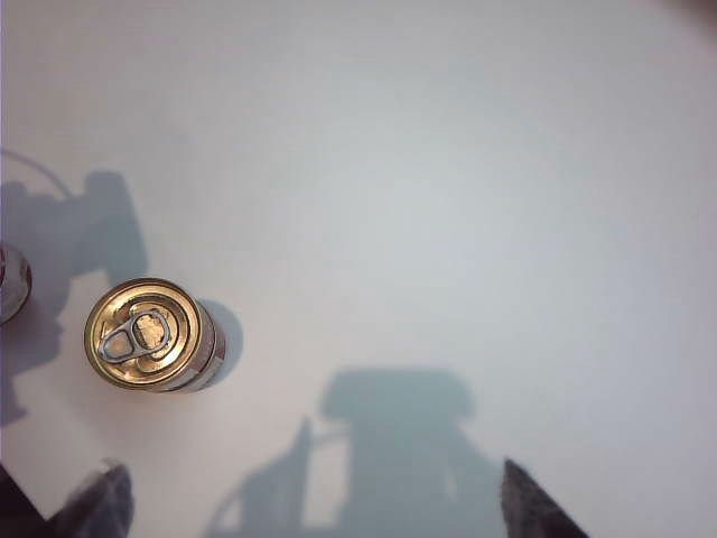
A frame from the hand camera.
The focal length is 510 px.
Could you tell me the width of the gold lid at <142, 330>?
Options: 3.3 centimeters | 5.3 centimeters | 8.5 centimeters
5.3 centimeters
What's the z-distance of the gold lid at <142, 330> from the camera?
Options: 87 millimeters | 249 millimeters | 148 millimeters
249 millimeters
